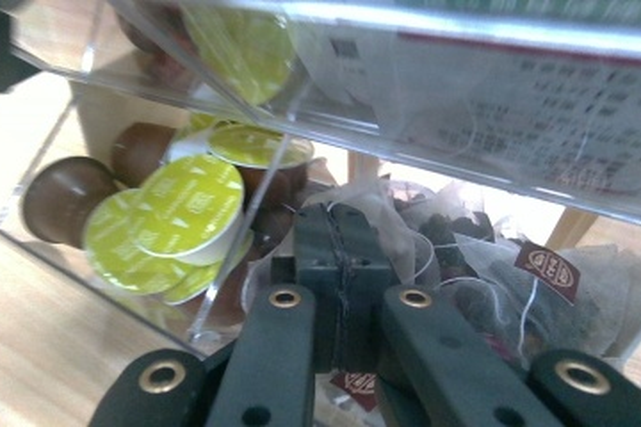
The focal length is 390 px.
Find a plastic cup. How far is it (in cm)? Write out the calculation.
Location: (66, 191)
Endpoints: (40, 239), (92, 158)
Size in the image = √((92 - 40)² + (239 - 158)²) = 96 px
Actual size ≈ 5.0 cm
Depth = focal length × actual size / size in the image = 390 × 5.0 / 96 = 20.3 cm
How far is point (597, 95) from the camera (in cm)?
6.8
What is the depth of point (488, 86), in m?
0.078
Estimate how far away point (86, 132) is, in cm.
21.7
